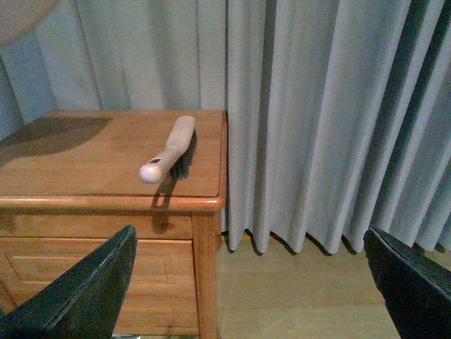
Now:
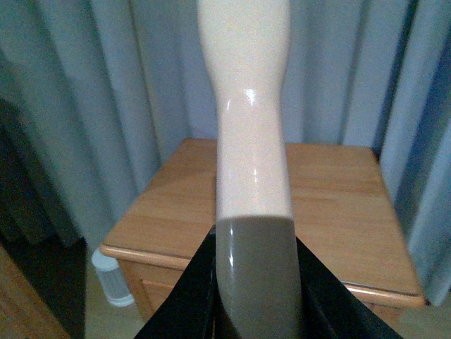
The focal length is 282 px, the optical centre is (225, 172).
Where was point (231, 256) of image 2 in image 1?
moved
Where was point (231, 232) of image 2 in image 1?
moved
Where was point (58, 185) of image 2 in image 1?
hidden
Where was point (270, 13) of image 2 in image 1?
out of view
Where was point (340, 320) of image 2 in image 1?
on the gripper
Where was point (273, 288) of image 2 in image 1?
moved
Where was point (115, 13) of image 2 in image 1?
out of view
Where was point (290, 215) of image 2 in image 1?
moved
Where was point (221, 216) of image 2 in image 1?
moved
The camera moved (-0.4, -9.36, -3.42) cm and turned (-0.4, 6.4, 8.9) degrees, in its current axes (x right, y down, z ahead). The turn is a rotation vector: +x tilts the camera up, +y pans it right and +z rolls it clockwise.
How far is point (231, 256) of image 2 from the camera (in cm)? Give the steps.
Match in image 1: it moved, so can't triangulate
Depth ≈ 7.3 cm
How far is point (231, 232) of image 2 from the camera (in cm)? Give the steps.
Match in image 1: it moved, so can't triangulate
Depth ≈ 7.6 cm
